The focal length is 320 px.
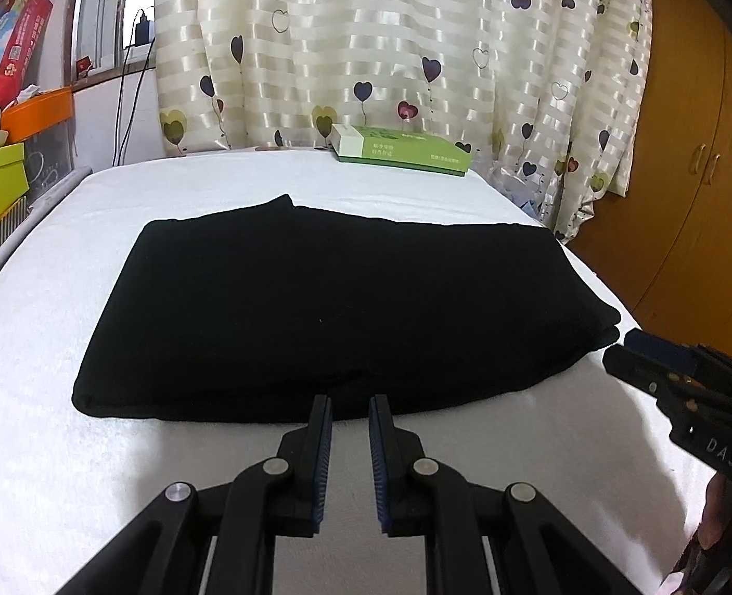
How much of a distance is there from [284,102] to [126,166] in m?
0.328

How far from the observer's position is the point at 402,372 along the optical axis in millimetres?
181

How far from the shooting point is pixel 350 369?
17.7 centimetres

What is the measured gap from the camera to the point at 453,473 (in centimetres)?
7.0

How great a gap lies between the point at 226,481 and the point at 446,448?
0.115 meters

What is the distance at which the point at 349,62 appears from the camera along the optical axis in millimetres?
524

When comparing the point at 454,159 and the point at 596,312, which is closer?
the point at 596,312

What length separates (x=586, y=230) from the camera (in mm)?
854

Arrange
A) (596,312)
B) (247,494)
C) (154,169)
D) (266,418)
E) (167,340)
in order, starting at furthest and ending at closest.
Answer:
(154,169)
(596,312)
(167,340)
(266,418)
(247,494)

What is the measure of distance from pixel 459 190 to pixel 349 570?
50.4 cm

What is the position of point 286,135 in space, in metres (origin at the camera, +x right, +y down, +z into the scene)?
(-0.159, -0.338, 0.589)

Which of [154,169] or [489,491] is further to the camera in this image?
[154,169]

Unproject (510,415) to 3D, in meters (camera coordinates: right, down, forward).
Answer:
(0.091, 0.072, 0.177)

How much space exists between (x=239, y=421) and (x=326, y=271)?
0.130 metres

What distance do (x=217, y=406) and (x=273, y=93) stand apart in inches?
22.94

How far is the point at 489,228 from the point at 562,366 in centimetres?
17.6

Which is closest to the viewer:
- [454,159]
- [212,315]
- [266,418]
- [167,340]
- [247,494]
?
[247,494]

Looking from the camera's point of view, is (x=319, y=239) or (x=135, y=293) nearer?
(x=135, y=293)

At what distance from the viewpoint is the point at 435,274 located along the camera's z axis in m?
0.258

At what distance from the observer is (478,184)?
538 mm

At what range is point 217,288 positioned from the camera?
0.210m

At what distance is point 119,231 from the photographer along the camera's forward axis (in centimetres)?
26.3

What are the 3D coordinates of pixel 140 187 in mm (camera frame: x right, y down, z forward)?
(-314, -165, 353)
